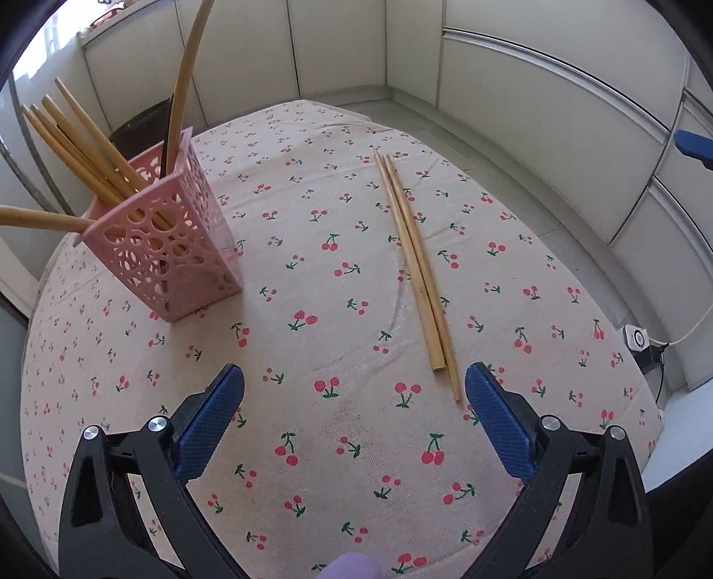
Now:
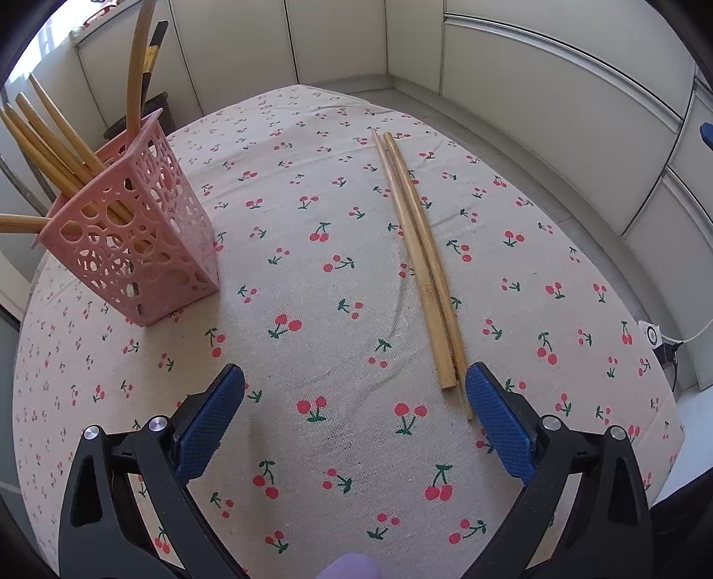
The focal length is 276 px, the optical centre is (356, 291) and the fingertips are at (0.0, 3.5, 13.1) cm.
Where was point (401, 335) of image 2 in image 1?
[400, 328]
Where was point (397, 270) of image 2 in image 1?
[396, 275]
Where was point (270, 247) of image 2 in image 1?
[286, 254]
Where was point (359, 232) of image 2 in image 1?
[363, 243]
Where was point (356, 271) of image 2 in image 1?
[362, 276]
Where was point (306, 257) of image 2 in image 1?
[318, 263]
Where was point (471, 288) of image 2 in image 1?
[457, 290]
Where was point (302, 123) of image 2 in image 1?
[310, 140]
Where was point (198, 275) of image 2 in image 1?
[226, 276]
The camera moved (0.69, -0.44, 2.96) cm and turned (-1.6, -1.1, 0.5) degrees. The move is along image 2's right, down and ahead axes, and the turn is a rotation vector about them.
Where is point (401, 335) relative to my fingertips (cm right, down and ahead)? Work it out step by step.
Match in image 1: (400, 328)
Lens distortion: small
With the camera's turn undone = (400, 328) rotated by (1.6, 1.1, -0.5) degrees = (406, 320)
Parallax in y = 320 - 335 = -15 px
Pixels from centre = 320 - 291 = 29 px
Depth = (focal length * move down - pixels from centre * move ahead) / parallax = (276 * (-0.44) - 29 * 2.96) / (-15) = (-121.44 - 85.84) / (-15) = -207.28 / (-15) = 13.8 cm
Right of the camera = (x - centre x) * depth / focal length = (401 - 356) * 13.8 / 276 = 2.2 cm
Down from the camera = (y - centre y) * depth / focal length = (335 - 291) * 13.8 / 276 = 2.2 cm
From the fingertips = (right, down, depth) - fingertips = (2.2, 2.2, 13.8) - (0.0, 3.5, 13.1) = (2.2, -1.3, 0.7) cm
Between the fingers? maybe
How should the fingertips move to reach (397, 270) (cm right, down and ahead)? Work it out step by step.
Match in image 1: (396, 275)
Lens distortion: small
With the camera's turn undone = (396, 275) rotated by (1.6, 1.1, -0.5) degrees = (401, 267)
Parallax in x = 401 - 397 = 4 px, too small to triangulate
Depth ≈ 15.1 cm
Right of the camera = (x - centre x) * depth / focal length = (397 - 356) * 15.1 / 276 = 2.2 cm
Down from the camera = (y - centre y) * depth / focal length = (270 - 291) * 15.1 / 276 = -1.1 cm
From the fingertips = (right, down, depth) - fingertips = (2.2, -1.1, 15.1) - (0.0, 3.5, 13.1) = (2.2, -4.6, 2.0) cm
Between the fingers? no
